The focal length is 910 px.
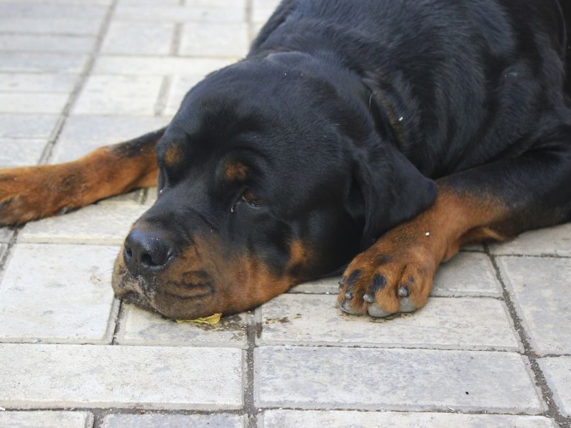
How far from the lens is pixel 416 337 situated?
2.59 m

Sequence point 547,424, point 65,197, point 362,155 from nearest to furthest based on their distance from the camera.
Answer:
point 547,424 → point 362,155 → point 65,197

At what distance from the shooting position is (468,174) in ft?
10.1

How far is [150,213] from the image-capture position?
8.64ft

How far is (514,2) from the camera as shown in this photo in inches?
129

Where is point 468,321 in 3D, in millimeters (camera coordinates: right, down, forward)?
(543, 319, 2695)

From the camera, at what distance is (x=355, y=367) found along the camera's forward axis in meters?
2.45

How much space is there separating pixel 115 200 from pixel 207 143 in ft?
2.84

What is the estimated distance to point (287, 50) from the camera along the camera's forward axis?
2973mm

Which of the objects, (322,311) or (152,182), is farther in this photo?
(152,182)

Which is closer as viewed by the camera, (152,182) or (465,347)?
(465,347)

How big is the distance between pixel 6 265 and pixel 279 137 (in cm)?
101

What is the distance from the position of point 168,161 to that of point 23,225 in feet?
2.44

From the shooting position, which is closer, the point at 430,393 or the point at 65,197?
the point at 430,393

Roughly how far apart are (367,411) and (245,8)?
13.4ft

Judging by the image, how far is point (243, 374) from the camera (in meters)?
2.41

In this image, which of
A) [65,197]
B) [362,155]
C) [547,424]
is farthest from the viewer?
[65,197]

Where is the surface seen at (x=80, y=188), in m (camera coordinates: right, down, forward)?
(-0.74, -0.09, 3.27)

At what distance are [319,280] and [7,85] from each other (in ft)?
7.68

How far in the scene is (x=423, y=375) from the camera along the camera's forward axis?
2.42 metres

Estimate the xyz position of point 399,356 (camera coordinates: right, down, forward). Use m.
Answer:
(0.31, 0.39, 2.50)

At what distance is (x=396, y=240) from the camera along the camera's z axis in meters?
2.81

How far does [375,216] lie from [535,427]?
2.60ft
